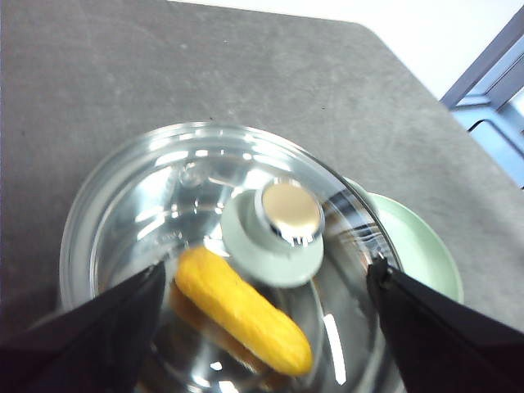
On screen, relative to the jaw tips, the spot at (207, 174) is higher.
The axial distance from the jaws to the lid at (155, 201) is 17 centimetres.
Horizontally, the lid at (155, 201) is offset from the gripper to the left.
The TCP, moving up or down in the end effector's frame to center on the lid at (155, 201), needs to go 4 centimetres down.
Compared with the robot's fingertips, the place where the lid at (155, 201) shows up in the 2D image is higher.
